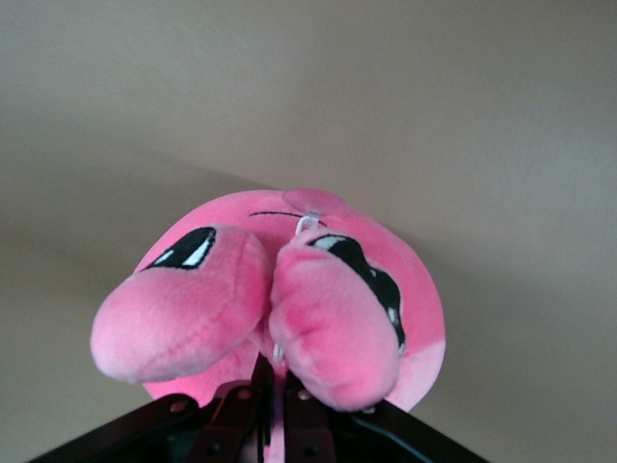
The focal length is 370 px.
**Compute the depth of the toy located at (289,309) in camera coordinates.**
The toy located at (289,309) sits about 4.5 in away.

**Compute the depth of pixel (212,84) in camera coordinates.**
Pixel (212,84) sits about 10.6 in away.

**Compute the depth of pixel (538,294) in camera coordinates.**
Pixel (538,294) sits about 11.8 in away.

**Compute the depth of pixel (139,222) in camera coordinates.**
Pixel (139,222) sits about 11.5 in away.

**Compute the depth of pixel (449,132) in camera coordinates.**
Pixel (449,132) sits about 10.8 in away.

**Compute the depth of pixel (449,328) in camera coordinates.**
Pixel (449,328) sits about 12.1 in away.

